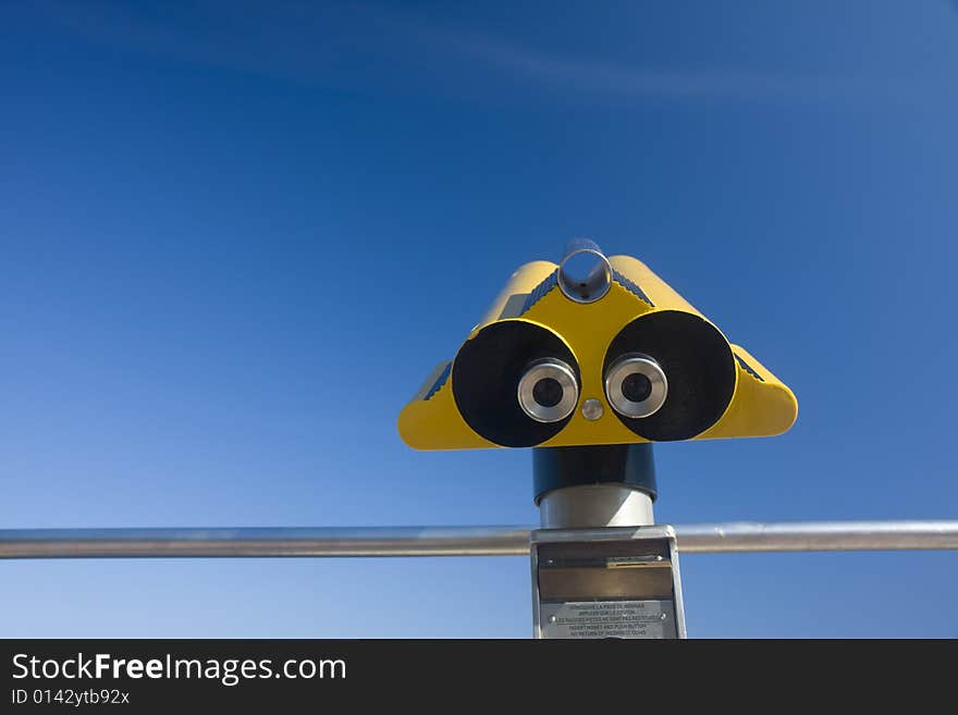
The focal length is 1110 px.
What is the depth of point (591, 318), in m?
1.16
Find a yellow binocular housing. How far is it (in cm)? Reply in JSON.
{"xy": [594, 368], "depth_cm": 115.5}
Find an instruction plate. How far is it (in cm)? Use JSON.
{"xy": [608, 619], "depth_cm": 115.6}
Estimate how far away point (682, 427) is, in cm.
115.0
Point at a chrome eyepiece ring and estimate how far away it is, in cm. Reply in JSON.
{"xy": [548, 391], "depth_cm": 115.1}
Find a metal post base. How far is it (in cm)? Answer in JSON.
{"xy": [602, 546], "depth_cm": 118.1}
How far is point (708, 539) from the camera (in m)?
1.22
